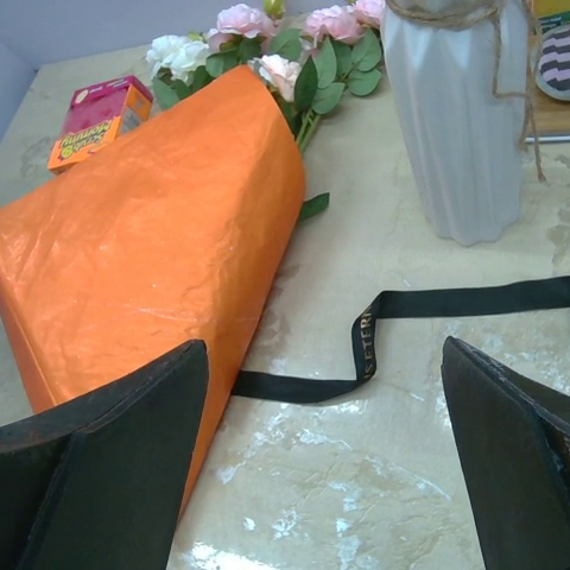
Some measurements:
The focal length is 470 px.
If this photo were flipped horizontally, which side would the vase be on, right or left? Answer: Left
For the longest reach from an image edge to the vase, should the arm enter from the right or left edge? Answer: Left
